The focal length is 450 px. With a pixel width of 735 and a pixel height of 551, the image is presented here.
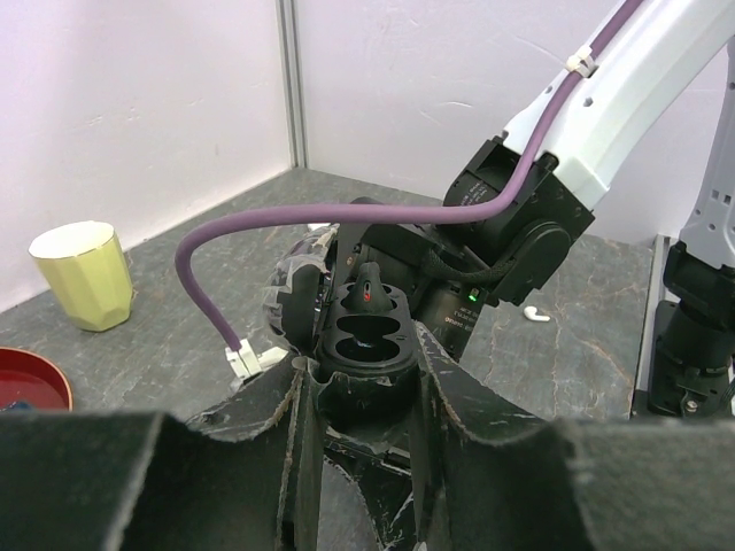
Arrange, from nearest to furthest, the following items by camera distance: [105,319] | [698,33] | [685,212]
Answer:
[698,33] → [105,319] → [685,212]

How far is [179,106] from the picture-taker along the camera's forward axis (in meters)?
0.737

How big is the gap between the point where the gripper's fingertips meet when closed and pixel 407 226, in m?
0.117

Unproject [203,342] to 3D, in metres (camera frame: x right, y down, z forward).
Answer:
(-0.197, 0.075, 0.519)

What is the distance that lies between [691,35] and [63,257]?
54.9cm

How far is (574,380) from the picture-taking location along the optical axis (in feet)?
1.554

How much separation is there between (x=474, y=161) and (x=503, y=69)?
524 mm

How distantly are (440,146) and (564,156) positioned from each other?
0.618 m

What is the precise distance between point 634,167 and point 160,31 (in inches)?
29.85

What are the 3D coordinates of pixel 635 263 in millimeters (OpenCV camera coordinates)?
(389, -21, 664)

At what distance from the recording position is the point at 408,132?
0.864 metres

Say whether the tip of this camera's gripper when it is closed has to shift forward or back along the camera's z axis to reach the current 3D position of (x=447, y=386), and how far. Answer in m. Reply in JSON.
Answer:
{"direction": "back", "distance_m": 0.061}

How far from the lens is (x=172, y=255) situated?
0.678 meters

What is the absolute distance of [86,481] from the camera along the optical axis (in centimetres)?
3.1

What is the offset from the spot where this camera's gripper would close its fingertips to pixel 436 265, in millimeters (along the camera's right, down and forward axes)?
(39, -25, 116)

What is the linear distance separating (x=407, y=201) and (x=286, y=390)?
78.9 centimetres

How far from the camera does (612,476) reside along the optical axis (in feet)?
0.103

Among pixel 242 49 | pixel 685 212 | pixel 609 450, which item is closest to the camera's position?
pixel 609 450

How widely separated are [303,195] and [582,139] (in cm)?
66.9

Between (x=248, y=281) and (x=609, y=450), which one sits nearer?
(x=609, y=450)

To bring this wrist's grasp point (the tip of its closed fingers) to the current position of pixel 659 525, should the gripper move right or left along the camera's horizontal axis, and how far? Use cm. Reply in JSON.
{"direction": "right", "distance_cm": 2.1}

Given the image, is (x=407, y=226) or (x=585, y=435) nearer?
(x=585, y=435)

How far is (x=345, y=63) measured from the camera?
863 mm

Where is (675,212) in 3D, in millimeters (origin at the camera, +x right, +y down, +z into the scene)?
(480, -103, 709)

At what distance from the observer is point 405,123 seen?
2.814 ft

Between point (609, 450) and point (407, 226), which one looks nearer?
point (609, 450)

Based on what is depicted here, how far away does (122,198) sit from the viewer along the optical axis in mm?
697
